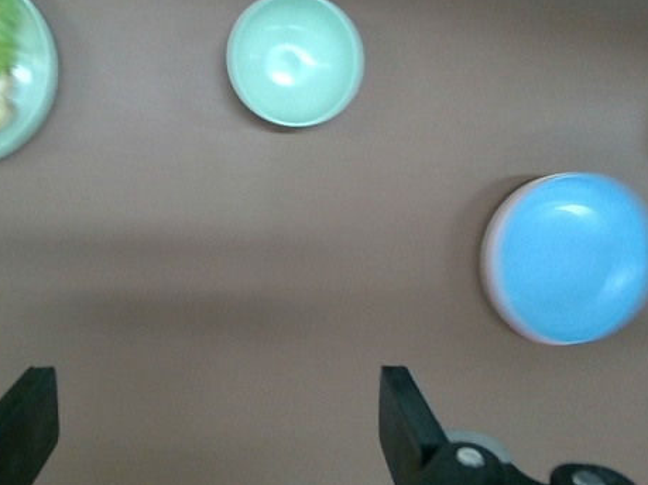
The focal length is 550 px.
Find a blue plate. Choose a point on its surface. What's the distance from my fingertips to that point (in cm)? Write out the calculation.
Where the fingertips would meet: at (219, 379), depth ≈ 16.4 cm
Blue plate: at (571, 240), depth ≈ 65.5 cm
Ahead = object depth − fingertip depth = 65.5 − 16.4 = 49.1 cm
Right of the fingertips ≈ 39.2 cm
Down from the fingertips ≈ 2.0 cm
Straight-line distance = √(ahead² + right² + down²) = √(49.1² + 39.2² + 2.0²) = 62.9 cm
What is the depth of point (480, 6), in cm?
63.4
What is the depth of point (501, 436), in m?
0.665
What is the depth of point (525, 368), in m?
0.665
